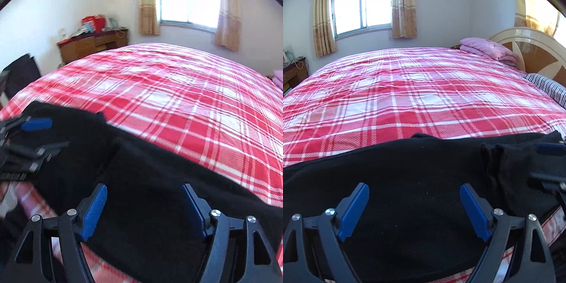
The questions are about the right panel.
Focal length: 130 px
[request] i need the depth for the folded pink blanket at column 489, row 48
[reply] ~90.2 centimeters
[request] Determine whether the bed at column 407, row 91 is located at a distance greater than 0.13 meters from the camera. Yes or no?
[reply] yes
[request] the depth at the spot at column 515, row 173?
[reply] ~14.6 centimeters
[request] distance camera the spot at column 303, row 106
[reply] ~26.2 centimeters
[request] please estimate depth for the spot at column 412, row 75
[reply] ~39.3 centimeters
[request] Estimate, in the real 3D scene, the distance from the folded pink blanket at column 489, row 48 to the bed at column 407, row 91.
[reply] ~116.7 centimeters
